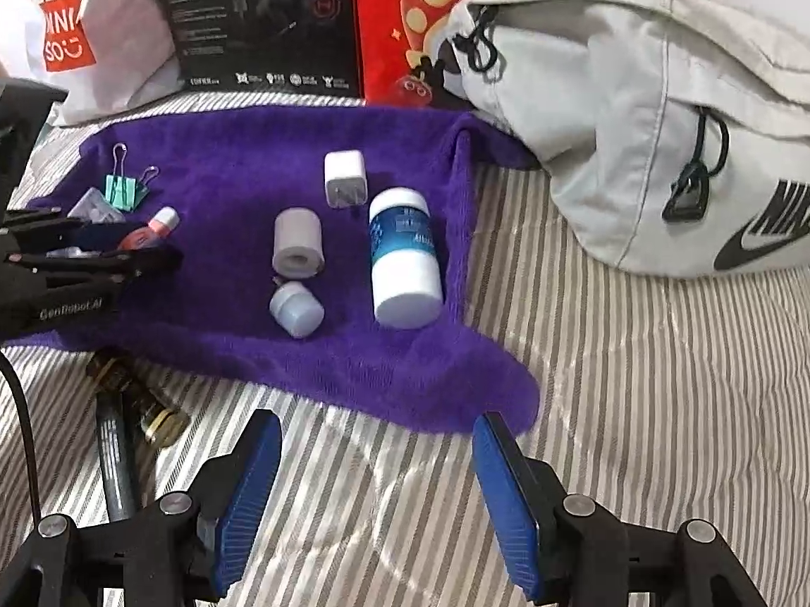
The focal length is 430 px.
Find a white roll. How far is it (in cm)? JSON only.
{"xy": [296, 260], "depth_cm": 24.5}
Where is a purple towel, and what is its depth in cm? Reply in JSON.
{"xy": [233, 168], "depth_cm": 32.3}
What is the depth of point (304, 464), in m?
0.20
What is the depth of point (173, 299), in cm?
25.5
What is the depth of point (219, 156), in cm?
33.2
